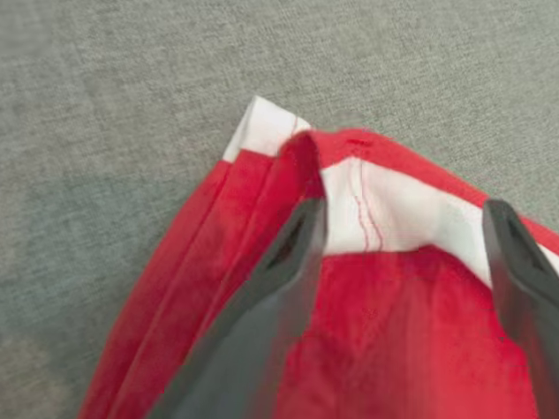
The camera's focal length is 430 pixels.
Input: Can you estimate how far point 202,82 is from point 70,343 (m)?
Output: 0.06 m
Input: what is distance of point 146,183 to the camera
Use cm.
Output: 11 cm
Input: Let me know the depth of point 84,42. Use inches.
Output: 4 in
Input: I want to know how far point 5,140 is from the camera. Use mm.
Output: 100 mm
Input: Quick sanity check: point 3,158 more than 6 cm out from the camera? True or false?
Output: True
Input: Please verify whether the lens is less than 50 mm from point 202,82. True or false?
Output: False
